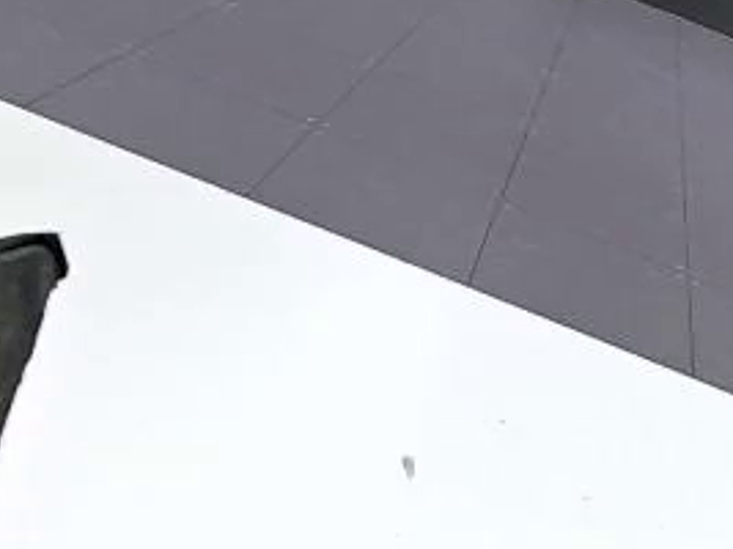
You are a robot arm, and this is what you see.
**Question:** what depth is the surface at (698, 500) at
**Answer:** About 13.9 inches.

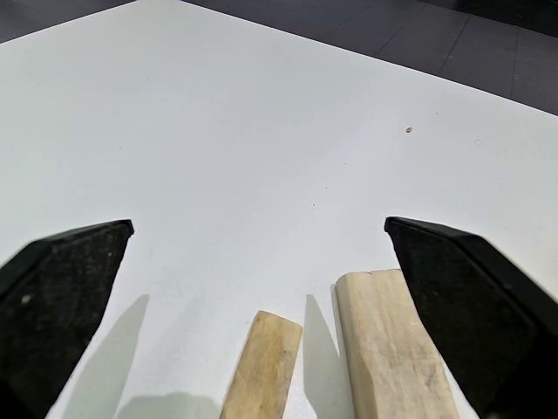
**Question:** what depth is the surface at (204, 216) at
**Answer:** About 7.3 inches.

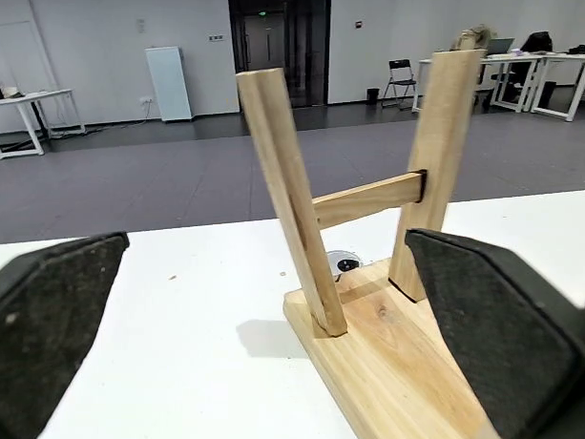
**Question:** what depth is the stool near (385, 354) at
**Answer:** About 9.1 inches.

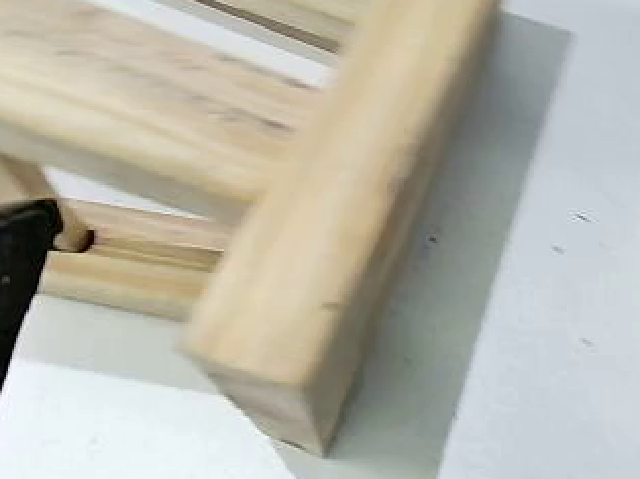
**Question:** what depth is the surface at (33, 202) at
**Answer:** About 4.0 inches.

